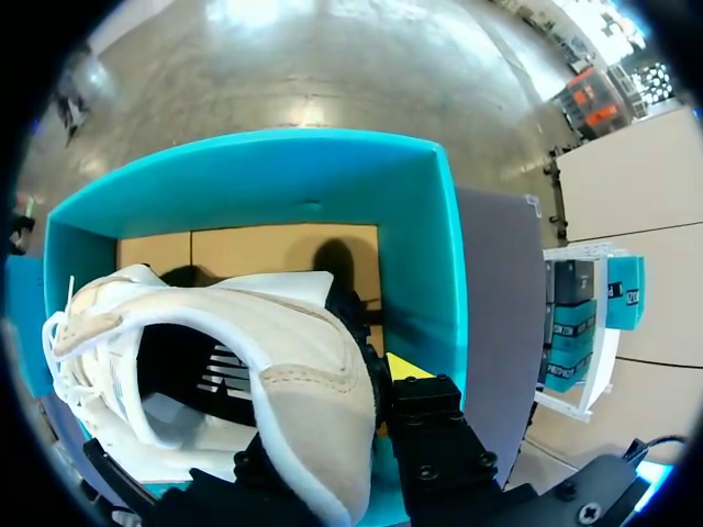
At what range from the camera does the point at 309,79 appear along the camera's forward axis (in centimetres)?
103.5

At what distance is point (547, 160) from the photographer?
1547 mm

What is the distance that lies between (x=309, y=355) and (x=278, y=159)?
108 millimetres

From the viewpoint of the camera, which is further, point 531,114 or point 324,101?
point 531,114

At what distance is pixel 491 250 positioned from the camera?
0.303 m

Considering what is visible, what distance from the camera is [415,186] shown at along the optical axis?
14.9 cm

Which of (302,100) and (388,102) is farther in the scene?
(388,102)

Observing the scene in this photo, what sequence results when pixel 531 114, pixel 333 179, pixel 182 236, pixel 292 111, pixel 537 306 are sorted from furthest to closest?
pixel 531 114 > pixel 292 111 > pixel 537 306 > pixel 182 236 > pixel 333 179

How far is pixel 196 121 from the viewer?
0.859m

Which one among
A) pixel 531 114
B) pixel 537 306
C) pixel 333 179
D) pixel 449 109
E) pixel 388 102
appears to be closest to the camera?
pixel 333 179

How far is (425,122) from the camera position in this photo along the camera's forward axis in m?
1.200

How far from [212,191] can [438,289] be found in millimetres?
170

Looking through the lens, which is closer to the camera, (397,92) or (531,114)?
(397,92)

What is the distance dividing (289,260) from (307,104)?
1245mm

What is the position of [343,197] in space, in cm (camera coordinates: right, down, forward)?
(-1.9, -5.8, 17.7)

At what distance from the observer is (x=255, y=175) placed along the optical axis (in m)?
0.128

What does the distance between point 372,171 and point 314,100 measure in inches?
51.61

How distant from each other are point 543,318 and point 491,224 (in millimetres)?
216

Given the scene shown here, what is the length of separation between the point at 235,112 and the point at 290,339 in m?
1.444

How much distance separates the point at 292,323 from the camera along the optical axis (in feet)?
0.247

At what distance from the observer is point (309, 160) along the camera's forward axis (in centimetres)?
12.3

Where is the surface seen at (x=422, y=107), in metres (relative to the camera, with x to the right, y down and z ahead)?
(0.360, -1.065, 1.206)

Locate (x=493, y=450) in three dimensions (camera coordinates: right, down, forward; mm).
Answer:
(249, 355, 298)
